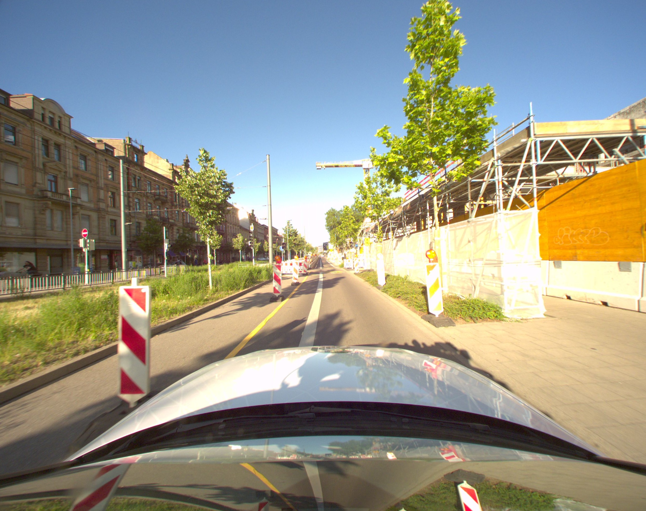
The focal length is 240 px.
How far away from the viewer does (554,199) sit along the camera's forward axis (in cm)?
664

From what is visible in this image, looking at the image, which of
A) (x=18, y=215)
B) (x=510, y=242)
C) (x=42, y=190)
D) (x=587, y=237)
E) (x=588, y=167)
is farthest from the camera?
(x=42, y=190)

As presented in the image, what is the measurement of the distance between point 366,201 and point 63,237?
1382 inches

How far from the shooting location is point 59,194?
86.7 feet

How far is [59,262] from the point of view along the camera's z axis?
27608 mm

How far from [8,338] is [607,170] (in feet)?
41.0

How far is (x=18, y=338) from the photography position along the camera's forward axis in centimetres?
448

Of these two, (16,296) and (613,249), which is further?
(16,296)

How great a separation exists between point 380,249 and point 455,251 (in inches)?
354

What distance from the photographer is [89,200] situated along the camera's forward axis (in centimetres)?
3108

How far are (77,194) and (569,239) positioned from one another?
44.0 metres

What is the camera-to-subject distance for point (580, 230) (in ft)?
19.7

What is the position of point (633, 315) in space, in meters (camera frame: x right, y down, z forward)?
(5.82, 1.15, 4.60)

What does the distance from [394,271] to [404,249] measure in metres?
2.34

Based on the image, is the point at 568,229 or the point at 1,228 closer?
the point at 568,229

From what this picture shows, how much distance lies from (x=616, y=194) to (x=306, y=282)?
12028 millimetres

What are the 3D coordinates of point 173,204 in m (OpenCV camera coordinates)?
(-30.66, -9.79, 48.24)

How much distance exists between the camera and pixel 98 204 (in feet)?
105

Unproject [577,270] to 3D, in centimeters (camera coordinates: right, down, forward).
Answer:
(635, 41, 615)

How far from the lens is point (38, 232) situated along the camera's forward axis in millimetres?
25123

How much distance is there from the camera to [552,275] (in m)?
6.79

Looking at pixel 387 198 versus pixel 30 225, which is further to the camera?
pixel 30 225

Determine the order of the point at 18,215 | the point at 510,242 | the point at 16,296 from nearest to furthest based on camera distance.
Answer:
1. the point at 510,242
2. the point at 16,296
3. the point at 18,215
